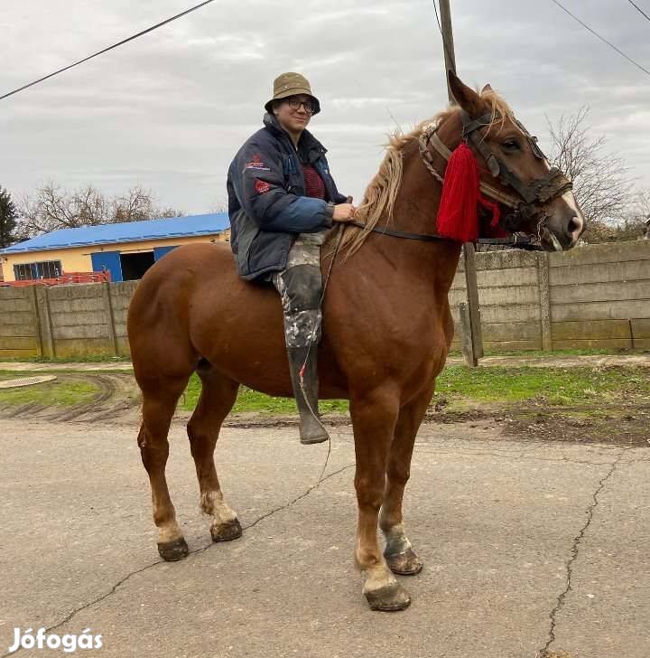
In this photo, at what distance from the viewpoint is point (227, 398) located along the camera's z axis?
4484 millimetres

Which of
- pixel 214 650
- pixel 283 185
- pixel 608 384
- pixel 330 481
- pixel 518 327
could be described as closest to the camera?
pixel 214 650

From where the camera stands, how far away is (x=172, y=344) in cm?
412

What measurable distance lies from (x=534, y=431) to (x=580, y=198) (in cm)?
2264

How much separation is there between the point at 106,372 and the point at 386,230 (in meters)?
9.99

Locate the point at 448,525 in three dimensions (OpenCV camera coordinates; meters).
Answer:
(0.80, 1.28, 4.17)

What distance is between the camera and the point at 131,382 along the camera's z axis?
1088cm

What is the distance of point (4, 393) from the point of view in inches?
413

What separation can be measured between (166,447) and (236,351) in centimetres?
102

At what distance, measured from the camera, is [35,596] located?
141 inches

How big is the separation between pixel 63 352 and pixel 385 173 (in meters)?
13.6

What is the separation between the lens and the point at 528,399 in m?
7.48

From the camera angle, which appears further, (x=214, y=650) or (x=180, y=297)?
(x=180, y=297)

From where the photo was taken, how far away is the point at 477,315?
10.4 meters

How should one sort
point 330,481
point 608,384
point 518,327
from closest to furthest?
point 330,481 → point 608,384 → point 518,327

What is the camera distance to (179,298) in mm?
4078

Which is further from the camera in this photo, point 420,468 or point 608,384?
point 608,384

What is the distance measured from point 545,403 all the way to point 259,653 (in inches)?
205

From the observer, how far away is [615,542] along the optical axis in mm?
3729

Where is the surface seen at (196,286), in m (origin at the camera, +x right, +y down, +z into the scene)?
(-0.81, -0.26, 4.02)

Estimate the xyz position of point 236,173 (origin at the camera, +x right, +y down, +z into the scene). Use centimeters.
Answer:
(-51, -89, 366)

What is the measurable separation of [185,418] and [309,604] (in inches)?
199

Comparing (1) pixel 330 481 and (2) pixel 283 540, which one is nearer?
(2) pixel 283 540
